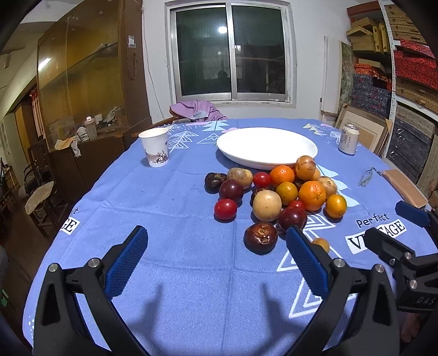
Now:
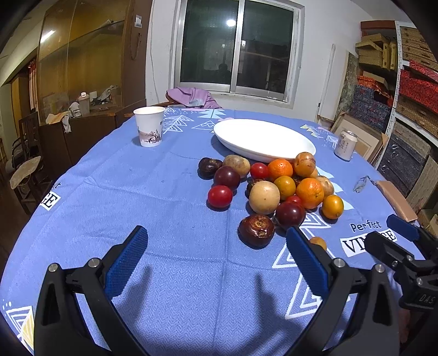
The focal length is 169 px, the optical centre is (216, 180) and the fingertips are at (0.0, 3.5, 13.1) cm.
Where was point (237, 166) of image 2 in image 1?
[240, 178]
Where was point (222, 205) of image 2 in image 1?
[228, 217]
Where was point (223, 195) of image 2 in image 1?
[228, 207]
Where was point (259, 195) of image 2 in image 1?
[261, 204]
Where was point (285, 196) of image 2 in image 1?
[287, 201]
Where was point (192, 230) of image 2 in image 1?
[202, 242]
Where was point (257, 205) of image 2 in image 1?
[260, 213]
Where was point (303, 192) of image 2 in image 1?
[304, 195]
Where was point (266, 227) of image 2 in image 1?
[269, 233]
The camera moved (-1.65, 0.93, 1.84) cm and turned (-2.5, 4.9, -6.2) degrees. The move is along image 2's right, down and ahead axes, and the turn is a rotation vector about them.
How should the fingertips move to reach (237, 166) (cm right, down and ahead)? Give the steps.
Same point in image 1: (240, 178)
Lens distortion: small
Corrected for the turn = (240, 178) rotated by (2.5, -4.9, 6.2) degrees = (226, 172)
Shift in x = 226 − 237 = -11 px
Pixels from centre = 226 − 216 = 10 px
Depth = (focal length × move right − pixels from centre × move ahead) ÷ shift = (169 × (-1.65) − 10 × 1.84) ÷ (-11) = (-278.85 − 18.4) ÷ (-11) = -297.25 ÷ (-11) = 27.0 cm
Right of the camera = (x − centre x) × depth ÷ focal length = (237 − 216) × 27.0 ÷ 169 = 3.4 cm
Down from the camera = (y − centre y) × depth ÷ focal length = (166 − 180) × 27.0 ÷ 169 = -2.2 cm
From the fingertips = (right, down, depth) − fingertips = (3.4, -2.2, 27.0) − (0.0, 3.5, 13.1) = (3.4, -5.7, 13.9) cm
Between the fingers? no
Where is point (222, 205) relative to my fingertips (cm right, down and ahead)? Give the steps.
Same point in image 1: (228, 217)
Lens distortion: small
Corrected for the turn = (228, 217) rotated by (2.5, -4.9, 6.2) degrees = (210, 210)
Shift in x = 210 − 222 = -12 px
Pixels from centre = 210 − 216 = -6 px
Depth = (focal length × move right − pixels from centre × move ahead) ÷ shift = (169 × (-1.65) − (-6) × 1.84) ÷ (-12) = (-278.85 − (-11.04)) ÷ (-12) = -267.81 ÷ (-12) = 22.3 cm
Right of the camera = (x − centre x) × depth ÷ focal length = (222 − 216) × 22.3 ÷ 169 = 0.8 cm
Down from the camera = (y − centre y) × depth ÷ focal length = (205 − 180) × 22.3 ÷ 169 = 3.3 cm
From the fingertips = (right, down, depth) − fingertips = (0.8, 3.3, 22.3) − (0.0, 3.5, 13.1) = (0.8, -0.2, 9.2) cm
Between the fingers? no
